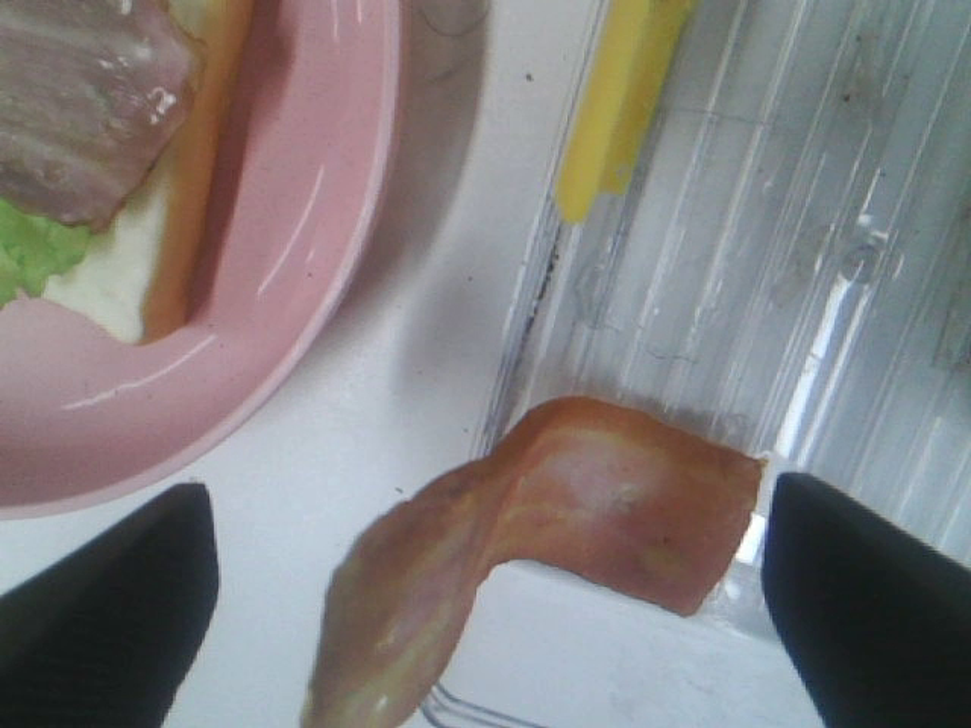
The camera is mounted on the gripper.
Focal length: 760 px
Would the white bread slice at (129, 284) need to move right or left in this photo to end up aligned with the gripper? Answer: right
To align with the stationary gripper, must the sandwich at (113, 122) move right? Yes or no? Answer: yes
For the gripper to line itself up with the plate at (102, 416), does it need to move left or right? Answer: left
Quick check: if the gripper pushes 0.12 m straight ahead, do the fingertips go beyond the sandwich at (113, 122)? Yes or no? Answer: yes
